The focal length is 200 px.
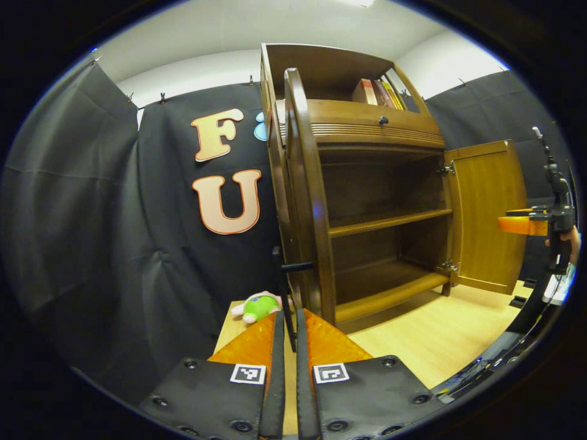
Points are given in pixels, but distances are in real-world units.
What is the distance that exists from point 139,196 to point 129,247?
0.308 meters

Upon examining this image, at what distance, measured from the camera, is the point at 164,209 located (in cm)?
85.7

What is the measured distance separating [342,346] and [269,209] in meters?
0.896

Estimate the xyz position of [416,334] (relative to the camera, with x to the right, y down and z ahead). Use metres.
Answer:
(0.396, 0.409, 0.426)

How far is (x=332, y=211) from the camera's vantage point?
0.891 meters

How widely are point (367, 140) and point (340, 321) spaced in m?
0.589

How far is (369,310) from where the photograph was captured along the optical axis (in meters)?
0.517

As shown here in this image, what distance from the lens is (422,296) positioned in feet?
2.175

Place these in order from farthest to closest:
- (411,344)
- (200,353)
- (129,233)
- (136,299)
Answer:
(200,353) > (129,233) > (136,299) > (411,344)

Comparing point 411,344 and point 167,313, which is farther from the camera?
point 167,313

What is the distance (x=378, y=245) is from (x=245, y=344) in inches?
38.73

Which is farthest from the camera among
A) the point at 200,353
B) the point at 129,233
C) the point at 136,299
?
the point at 200,353

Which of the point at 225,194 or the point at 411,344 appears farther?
the point at 225,194

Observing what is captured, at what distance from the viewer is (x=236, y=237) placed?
3.142 ft

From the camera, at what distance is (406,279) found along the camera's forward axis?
0.688 meters

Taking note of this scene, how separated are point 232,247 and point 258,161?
51.1cm

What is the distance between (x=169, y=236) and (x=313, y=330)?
997 mm

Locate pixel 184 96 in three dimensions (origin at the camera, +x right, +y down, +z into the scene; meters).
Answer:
(-0.669, -0.894, 0.848)

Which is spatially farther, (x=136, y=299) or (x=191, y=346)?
(x=191, y=346)

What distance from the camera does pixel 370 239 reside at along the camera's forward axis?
93.4 cm

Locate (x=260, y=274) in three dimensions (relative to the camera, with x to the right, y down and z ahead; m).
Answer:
(-0.178, 0.330, 1.002)

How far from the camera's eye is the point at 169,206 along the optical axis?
875 mm

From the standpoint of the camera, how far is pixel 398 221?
48.2 cm
